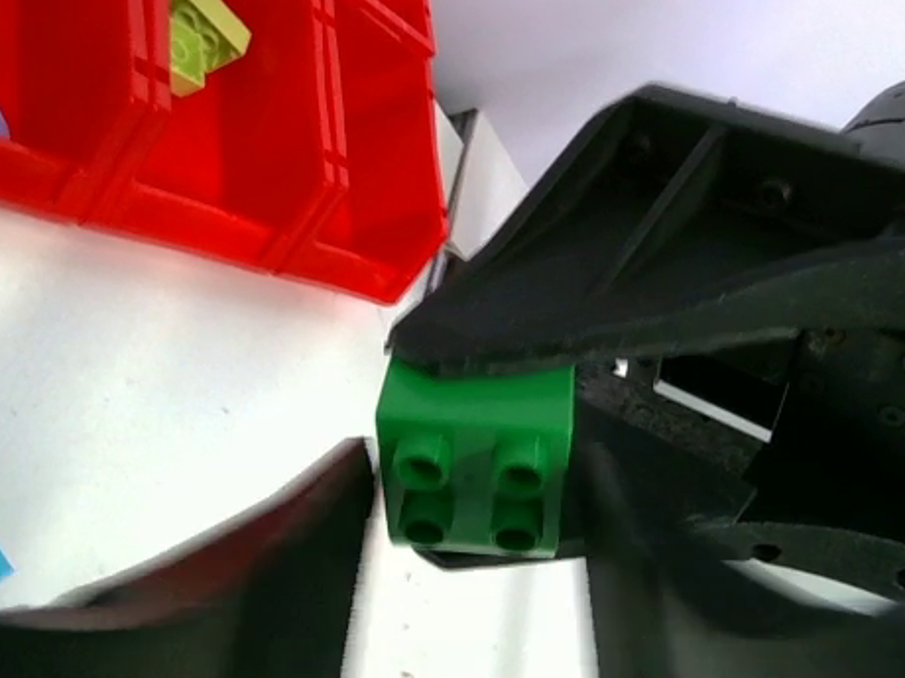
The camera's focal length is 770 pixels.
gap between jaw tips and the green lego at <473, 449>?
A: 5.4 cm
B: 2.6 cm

B

